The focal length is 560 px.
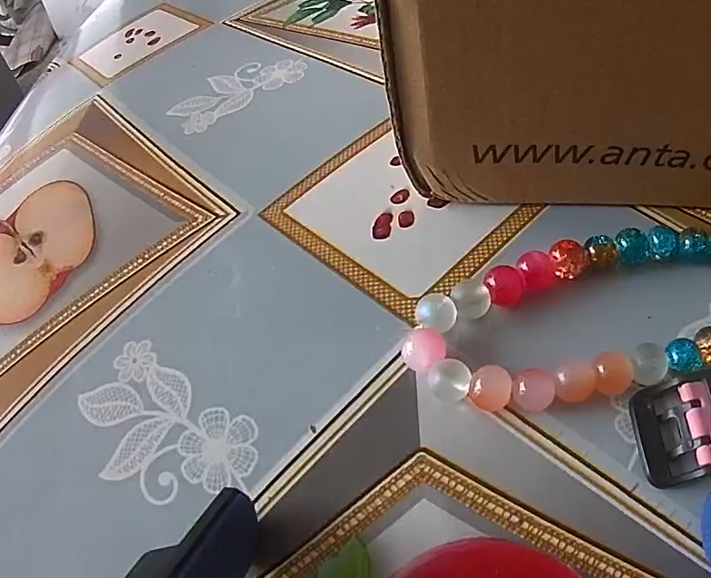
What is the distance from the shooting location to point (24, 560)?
119 millimetres

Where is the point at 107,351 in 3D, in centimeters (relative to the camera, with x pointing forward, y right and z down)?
(15.2, -7.4, 1.6)

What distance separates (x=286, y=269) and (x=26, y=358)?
91 millimetres

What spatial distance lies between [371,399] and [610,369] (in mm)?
55

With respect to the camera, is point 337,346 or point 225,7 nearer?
point 337,346

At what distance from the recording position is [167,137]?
0.207 meters

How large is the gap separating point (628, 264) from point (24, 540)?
18.2cm

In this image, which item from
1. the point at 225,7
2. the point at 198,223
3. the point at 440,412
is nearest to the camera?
the point at 440,412

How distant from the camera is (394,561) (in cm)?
10.6

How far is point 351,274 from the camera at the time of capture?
151 millimetres

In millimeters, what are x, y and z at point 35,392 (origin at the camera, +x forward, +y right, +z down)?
(148, -100, 28)

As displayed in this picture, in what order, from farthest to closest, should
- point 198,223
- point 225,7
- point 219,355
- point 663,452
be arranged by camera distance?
point 225,7 > point 198,223 > point 219,355 > point 663,452

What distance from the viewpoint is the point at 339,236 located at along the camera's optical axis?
0.525 feet

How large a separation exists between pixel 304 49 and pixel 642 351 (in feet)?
0.616

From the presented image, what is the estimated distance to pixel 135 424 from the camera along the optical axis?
0.448 ft

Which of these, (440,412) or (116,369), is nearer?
(440,412)

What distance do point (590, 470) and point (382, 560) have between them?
0.161 ft

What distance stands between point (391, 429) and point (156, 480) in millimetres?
60

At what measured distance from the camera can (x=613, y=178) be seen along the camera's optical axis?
13.9 centimetres

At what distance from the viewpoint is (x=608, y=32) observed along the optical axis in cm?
10.3

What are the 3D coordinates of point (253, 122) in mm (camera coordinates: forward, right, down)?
(201, -40, -62)

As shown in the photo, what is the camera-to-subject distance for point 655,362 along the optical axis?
115 mm
